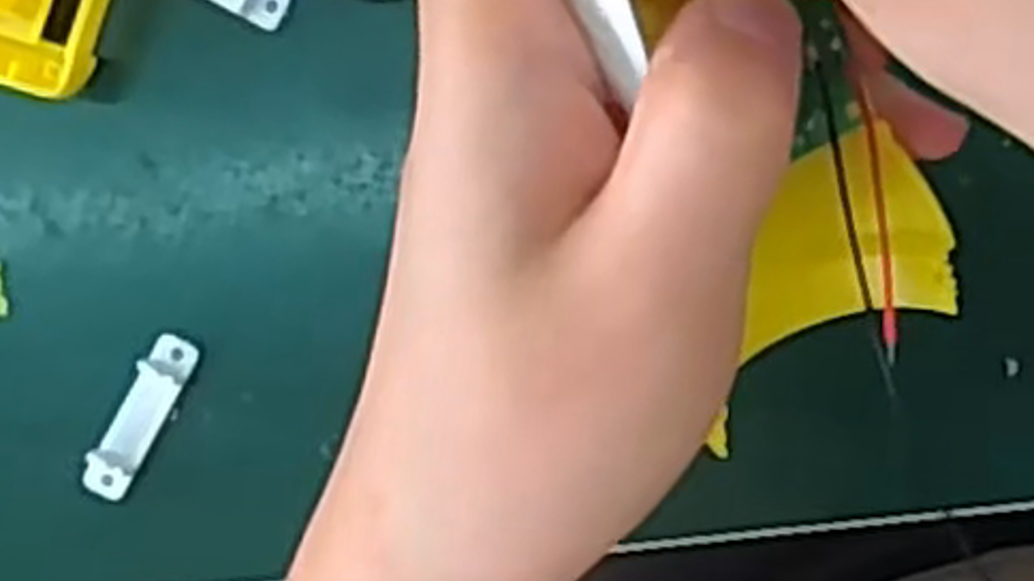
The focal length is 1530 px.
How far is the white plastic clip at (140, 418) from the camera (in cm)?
33.4
